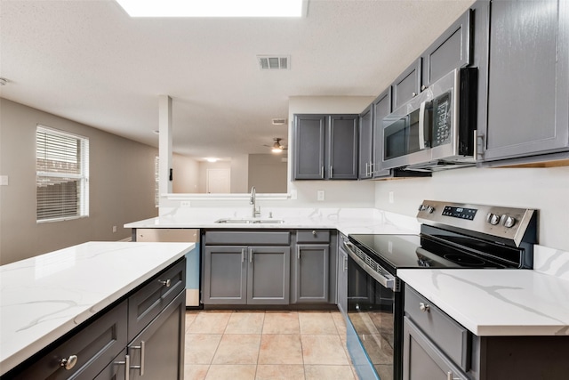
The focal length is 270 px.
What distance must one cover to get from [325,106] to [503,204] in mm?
2131

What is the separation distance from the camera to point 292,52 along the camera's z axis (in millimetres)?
2139

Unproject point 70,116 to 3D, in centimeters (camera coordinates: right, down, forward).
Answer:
(-326, -113, 407)

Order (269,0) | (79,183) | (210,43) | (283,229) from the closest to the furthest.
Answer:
1. (269,0)
2. (210,43)
3. (283,229)
4. (79,183)

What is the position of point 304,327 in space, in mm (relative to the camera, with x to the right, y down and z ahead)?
(176, 1204, 2342)

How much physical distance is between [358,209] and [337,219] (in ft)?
0.99

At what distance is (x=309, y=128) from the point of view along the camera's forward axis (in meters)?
2.90

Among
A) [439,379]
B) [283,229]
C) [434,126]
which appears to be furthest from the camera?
[283,229]

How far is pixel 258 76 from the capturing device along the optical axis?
2574mm

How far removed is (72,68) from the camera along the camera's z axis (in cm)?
244

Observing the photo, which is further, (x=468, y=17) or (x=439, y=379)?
(x=468, y=17)

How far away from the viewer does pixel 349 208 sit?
3.15 metres

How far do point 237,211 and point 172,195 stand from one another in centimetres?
78

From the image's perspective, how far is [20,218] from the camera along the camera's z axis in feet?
11.4

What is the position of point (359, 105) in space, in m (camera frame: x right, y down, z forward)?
(0.88, -0.99, 3.11)

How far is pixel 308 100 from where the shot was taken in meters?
3.10

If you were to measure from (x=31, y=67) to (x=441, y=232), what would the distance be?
145 inches

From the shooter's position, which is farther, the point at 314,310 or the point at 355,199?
the point at 355,199

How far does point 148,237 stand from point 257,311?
1.28 metres

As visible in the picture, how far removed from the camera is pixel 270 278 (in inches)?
101

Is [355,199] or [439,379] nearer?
[439,379]

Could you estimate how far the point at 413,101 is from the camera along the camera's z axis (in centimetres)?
156

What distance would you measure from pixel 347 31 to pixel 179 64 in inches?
57.4
